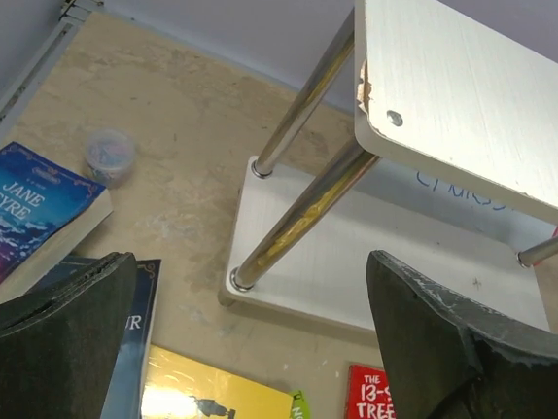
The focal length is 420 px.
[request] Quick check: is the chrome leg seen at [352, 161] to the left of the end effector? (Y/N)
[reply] N
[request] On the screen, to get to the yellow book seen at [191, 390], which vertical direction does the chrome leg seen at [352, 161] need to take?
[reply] down
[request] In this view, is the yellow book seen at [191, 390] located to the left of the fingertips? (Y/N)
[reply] Y
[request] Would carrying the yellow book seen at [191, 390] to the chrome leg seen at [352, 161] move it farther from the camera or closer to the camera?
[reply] closer
